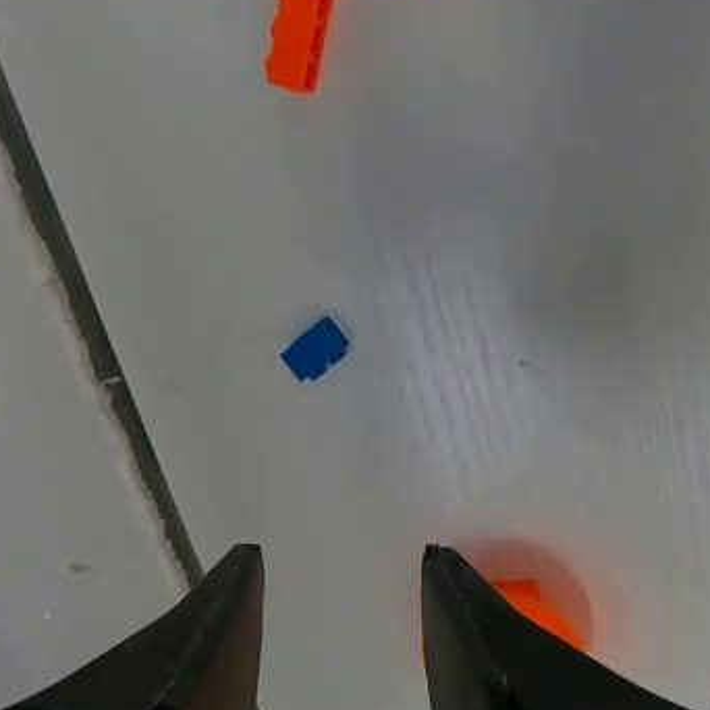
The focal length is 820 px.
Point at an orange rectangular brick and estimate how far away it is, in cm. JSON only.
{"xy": [302, 32], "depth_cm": 18.9}
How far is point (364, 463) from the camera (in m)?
0.235
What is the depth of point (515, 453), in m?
0.214
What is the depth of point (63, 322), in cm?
25.1
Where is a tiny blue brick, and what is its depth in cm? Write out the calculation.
Position in the image: (316, 345)
Edges: (290, 372), (343, 328)
Span in the image = √((343 - 290)² + (372 - 328)²) = 69 px
Real span ≈ 1.9 cm
Distance from the camera = focal length × real span / span in the image = 820 × 1.9 / 69 = 22.6 cm
